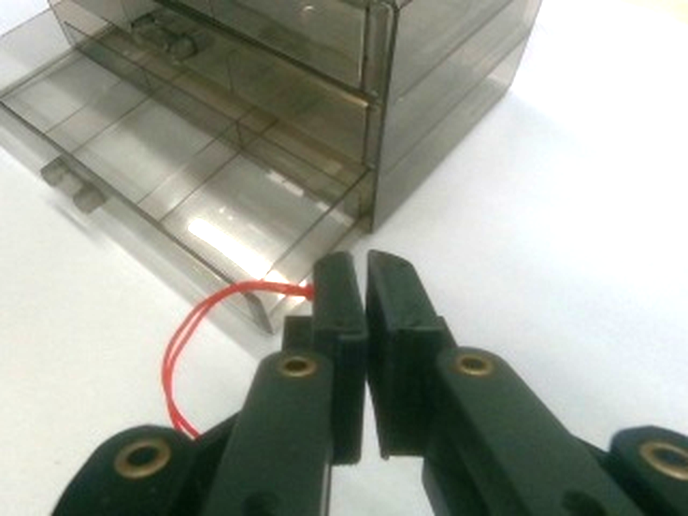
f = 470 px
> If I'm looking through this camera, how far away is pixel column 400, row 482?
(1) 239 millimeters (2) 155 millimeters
2
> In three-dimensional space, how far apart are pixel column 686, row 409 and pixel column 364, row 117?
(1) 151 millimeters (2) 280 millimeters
1
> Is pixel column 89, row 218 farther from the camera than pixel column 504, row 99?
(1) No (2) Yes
1
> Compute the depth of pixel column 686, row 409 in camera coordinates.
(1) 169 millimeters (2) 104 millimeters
1
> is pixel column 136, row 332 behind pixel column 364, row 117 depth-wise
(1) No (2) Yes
2
